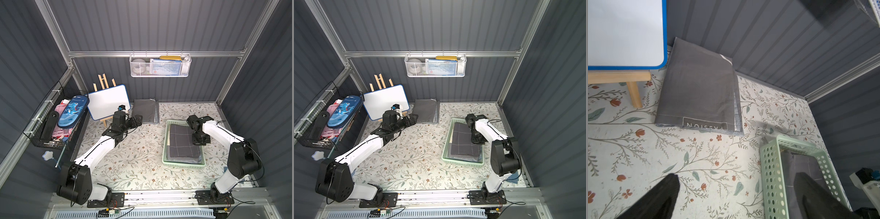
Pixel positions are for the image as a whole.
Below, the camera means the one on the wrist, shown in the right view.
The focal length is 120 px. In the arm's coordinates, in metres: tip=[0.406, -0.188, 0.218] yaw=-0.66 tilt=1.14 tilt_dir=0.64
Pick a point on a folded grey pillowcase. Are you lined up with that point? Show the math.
Folded grey pillowcase: pixel (698, 90)
Going straight down, the gripper lands at: (682, 190)
Gap right in the image ≈ -0.013 m, after correcting for the viewing angle (in raw pixels, the point is right of the landing spot)
Gap up in the image ≈ 0.211 m
Image right, in the arm's axes = (cos(yaw), sin(yaw)) = (cos(-0.66), sin(-0.66)) = (0.790, -0.613)
Image up, in the arm's axes = (-sin(yaw), cos(yaw)) = (0.613, 0.790)
Move = gap right × image right + gap up × image up = -0.013 × (0.790, -0.613) + 0.211 × (0.613, 0.790) = (0.119, 0.175) m
New position = tip + move = (0.406, -0.188) + (0.119, 0.175) = (0.525, -0.013) m
Length of the move = √(0.119² + 0.175²) = 0.212 m
Lined up (within 0.02 m)? 0.212 ≥ 0.02, so no
